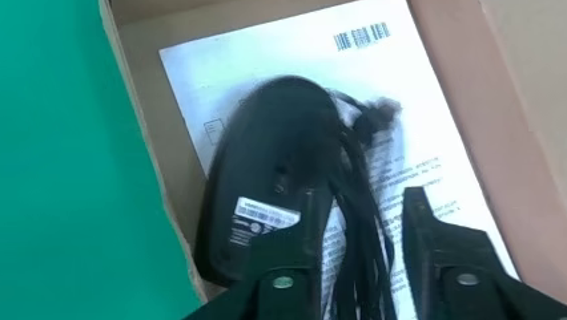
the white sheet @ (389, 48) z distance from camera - 34 centimeters
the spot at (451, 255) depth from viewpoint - 11 centimeters
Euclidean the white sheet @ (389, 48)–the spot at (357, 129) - 6 centimeters
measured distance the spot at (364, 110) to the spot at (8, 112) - 18 centimeters
